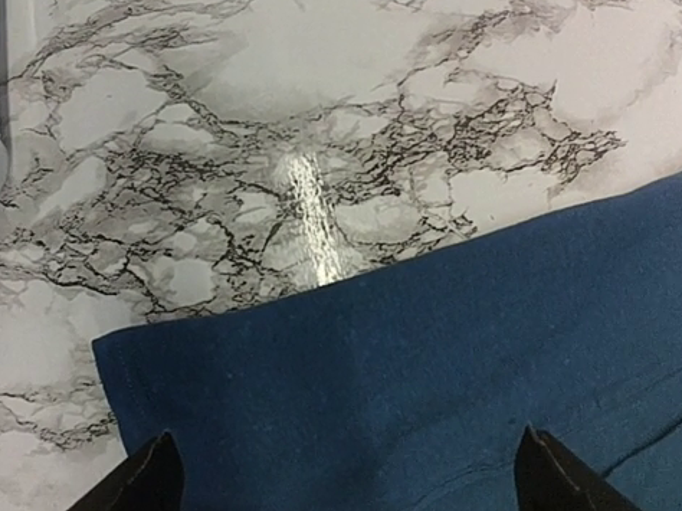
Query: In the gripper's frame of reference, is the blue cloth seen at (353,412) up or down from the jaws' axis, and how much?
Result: down by 73 mm
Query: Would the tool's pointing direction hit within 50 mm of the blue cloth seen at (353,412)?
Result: no
